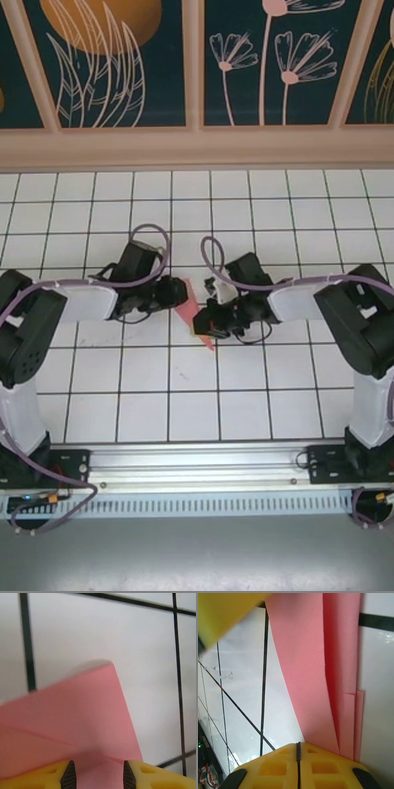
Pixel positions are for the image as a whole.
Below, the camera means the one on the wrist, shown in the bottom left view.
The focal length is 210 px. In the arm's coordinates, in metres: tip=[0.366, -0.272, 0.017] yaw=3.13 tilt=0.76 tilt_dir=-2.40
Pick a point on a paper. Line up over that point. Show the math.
Paper: pixel (60, 719)
Where the gripper would land: (88, 764)
Error right in the image ≈ -0.015 m
Error up in the image ≈ 0.023 m
Image right, in the arm's axes = (cos(yaw), sin(yaw)) = (cos(3.13), sin(3.13)) = (-1.000, 0.012)
Image up, in the arm's axes = (-sin(yaw), cos(yaw)) = (-0.012, -1.000)
Move = error right × image right + error up × image up = -0.015 × (-1.000, 0.012) + 0.023 × (-0.012, -1.000) = (0.015, -0.023) m
Goal = tip + move = (0.366, -0.272) + (0.015, -0.023) = (0.381, -0.295) m
Length of the move = √(0.015² + (-0.023)²) = 0.027 m
Lined up to begin with (within 0.02 m)? 0.027 ≥ 0.02, so no
